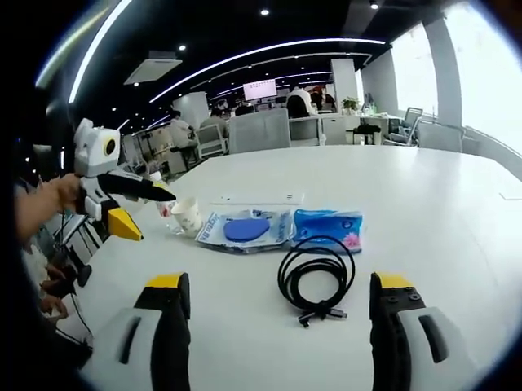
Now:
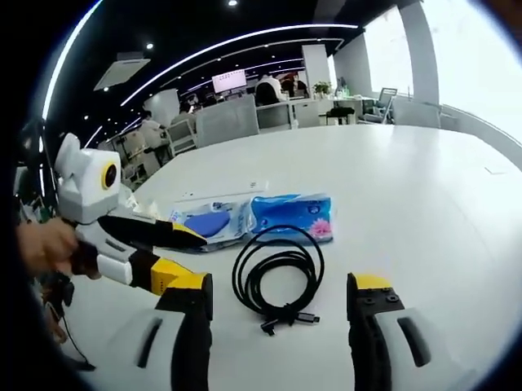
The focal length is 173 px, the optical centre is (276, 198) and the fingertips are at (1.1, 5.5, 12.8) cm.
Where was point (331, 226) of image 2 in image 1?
[360, 240]
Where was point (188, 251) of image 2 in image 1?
[229, 251]
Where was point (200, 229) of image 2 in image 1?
[240, 232]
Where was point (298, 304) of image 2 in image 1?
[331, 301]
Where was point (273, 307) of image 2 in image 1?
[310, 303]
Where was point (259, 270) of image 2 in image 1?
[298, 272]
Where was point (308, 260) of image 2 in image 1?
[341, 267]
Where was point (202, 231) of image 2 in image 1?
[243, 235]
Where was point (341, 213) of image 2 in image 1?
[370, 230]
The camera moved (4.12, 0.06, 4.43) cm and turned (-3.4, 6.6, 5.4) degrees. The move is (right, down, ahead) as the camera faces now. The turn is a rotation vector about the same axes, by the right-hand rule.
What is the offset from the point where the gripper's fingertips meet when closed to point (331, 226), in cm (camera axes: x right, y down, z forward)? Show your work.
Same point in image 1: (360, 240)
Lens distortion: too large to triangulate
Depth by eye ~ 27.8 cm
Right of the camera ~ 9.2 cm
Down from the camera ~ 4.7 cm
Offset = (right, down, depth) - fingertips = (9.2, 4.7, 27.8) - (1.1, 5.5, 12.8) = (8.1, -0.8, 15.0) cm
Is that point where the fingertips would close? no
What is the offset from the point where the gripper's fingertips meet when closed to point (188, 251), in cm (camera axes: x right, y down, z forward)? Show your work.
Same point in image 1: (229, 251)
Lens distortion: too large to triangulate
Depth by eye ~ 30.2 cm
Right of the camera ~ -17.5 cm
Down from the camera ~ 10.5 cm
Offset = (right, down, depth) - fingertips = (-17.5, 10.5, 30.2) - (1.1, 5.5, 12.8) = (-18.6, 5.0, 17.4) cm
Is that point where the fingertips would close? no
